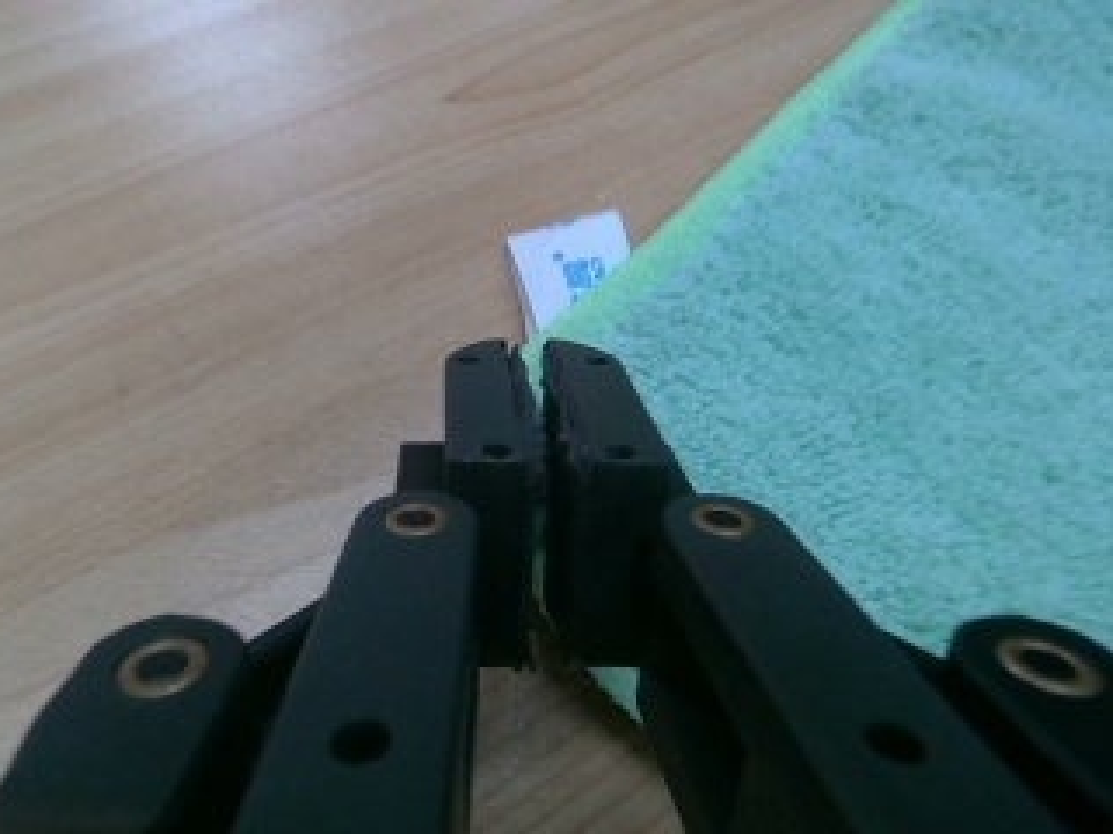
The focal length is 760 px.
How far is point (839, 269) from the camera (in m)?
0.125
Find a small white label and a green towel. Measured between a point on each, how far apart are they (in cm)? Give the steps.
Small white label: at (565, 251), depth: about 13.6 cm
Green towel: at (902, 324), depth: about 11.8 cm
Gap in the image plane: about 5.3 cm
Depth gap = 13.6 - 11.8 = 1.8 cm
Straight-line distance = sqrt(gap in the image plane^2 + depth gap^2) = sqrt(5.3^2 + 1.8^2) = 5.6 cm
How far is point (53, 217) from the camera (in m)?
0.134
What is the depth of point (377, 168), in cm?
14.3
